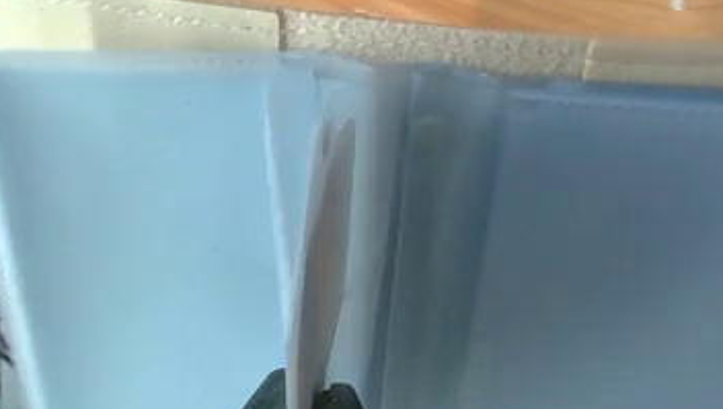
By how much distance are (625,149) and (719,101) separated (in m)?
0.014

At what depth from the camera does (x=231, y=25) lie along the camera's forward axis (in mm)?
136

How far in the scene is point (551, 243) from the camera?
0.135 m

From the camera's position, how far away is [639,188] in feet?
0.427

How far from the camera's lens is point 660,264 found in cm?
13.4

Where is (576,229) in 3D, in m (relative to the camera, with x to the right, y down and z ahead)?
(0.032, 0.004, 0.134)

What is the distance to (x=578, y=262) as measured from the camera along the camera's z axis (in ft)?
0.444

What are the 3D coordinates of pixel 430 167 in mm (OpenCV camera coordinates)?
(10, -5, 133)

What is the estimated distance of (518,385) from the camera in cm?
14.7

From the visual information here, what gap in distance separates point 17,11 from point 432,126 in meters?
0.067

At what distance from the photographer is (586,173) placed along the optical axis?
0.429ft

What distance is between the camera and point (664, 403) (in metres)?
0.145

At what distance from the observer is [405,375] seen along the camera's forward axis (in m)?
0.147

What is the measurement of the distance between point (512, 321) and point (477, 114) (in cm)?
3.5

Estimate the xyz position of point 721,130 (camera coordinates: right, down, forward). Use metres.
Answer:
(0.051, -0.010, 0.126)
